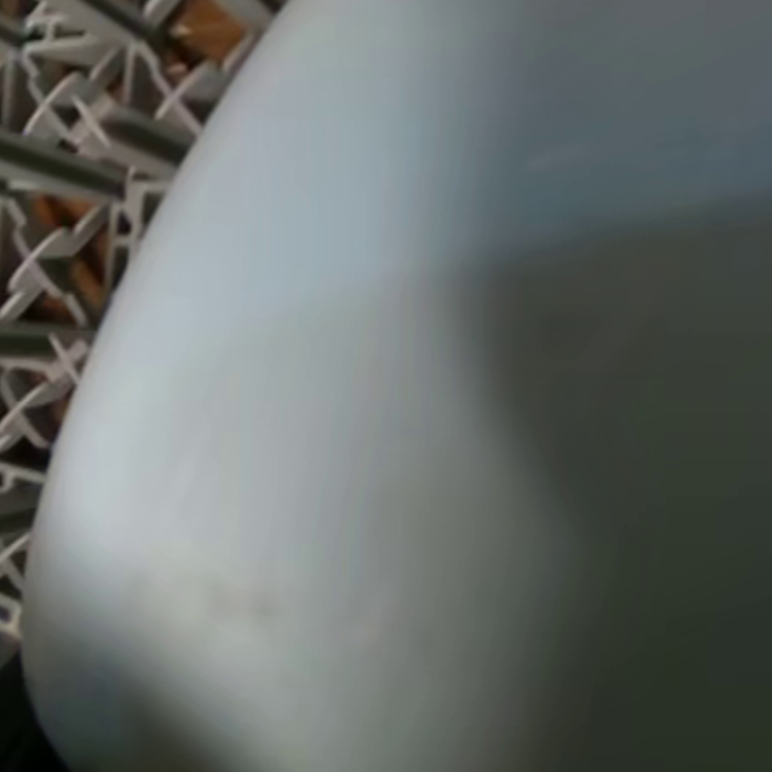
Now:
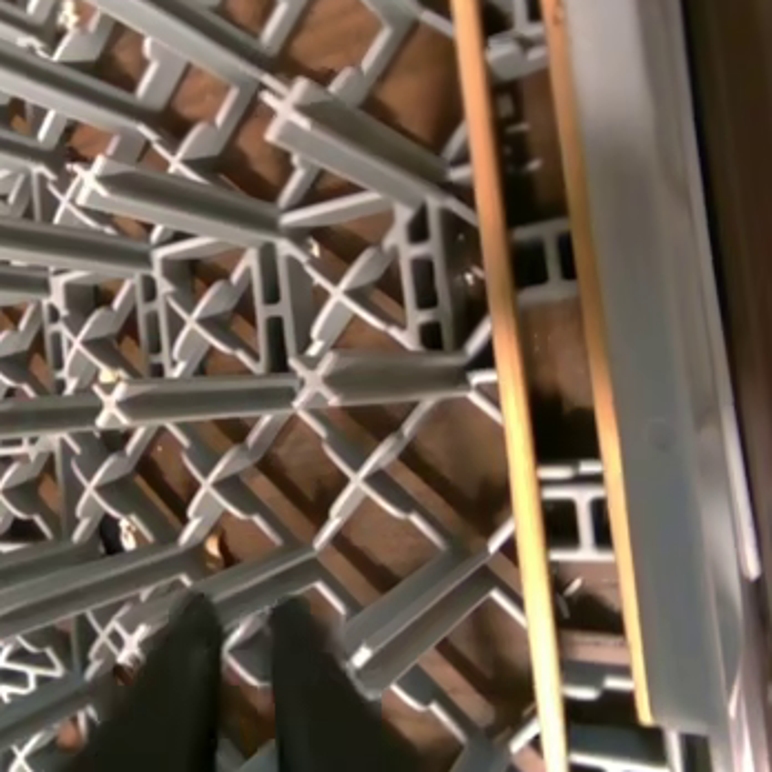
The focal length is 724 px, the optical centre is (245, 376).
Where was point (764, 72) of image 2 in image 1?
out of view
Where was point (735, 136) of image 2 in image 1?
out of view
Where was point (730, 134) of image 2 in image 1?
out of view
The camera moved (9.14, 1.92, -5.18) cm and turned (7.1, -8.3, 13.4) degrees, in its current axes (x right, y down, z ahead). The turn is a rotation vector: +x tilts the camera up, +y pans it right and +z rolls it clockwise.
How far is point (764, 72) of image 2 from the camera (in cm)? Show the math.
Same point in image 1: out of view, so can't triangulate
Depth ≈ 16.6 cm
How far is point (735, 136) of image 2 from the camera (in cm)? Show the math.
Same point in image 1: out of view, so can't triangulate
Depth ≈ 16.9 cm
